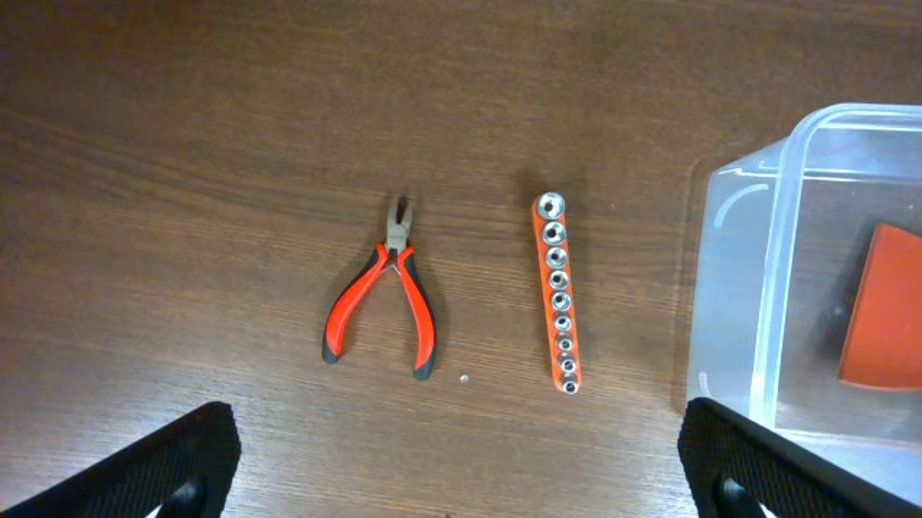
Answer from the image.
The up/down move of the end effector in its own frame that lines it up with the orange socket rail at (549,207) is 0.022 m down.
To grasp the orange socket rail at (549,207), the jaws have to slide right.
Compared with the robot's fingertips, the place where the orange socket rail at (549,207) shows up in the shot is higher.
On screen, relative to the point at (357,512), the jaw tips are higher.
